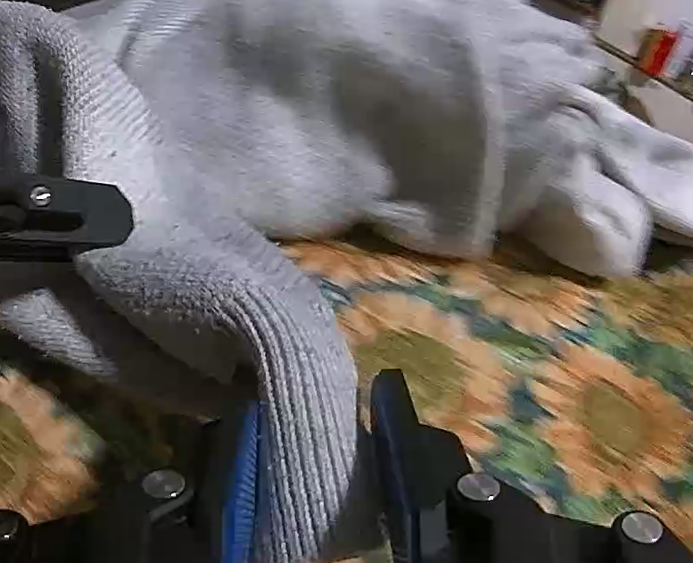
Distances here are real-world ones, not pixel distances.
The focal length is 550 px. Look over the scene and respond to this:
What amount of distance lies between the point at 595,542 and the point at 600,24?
7.666ft

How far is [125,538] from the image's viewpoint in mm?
67

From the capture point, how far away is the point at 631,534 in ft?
0.227

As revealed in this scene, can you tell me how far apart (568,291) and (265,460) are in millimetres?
184

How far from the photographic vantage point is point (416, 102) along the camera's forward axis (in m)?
0.202

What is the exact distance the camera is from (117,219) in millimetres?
135

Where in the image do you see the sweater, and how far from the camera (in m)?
[309, 97], 0.206 m

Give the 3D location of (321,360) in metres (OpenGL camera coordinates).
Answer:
(-0.005, -0.017, -0.114)

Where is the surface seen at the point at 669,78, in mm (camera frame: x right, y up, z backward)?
(1400, 825, -1910)

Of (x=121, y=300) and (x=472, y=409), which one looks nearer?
(x=121, y=300)

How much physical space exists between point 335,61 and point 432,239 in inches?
3.26

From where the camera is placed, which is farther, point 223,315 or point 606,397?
point 606,397

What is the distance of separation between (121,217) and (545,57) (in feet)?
0.637

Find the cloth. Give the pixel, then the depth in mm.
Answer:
[666, 419], 199 mm

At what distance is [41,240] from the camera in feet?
0.391

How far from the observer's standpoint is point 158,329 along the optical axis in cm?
13.0

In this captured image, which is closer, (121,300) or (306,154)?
(121,300)

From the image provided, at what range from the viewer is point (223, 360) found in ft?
0.409

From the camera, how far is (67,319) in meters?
0.145
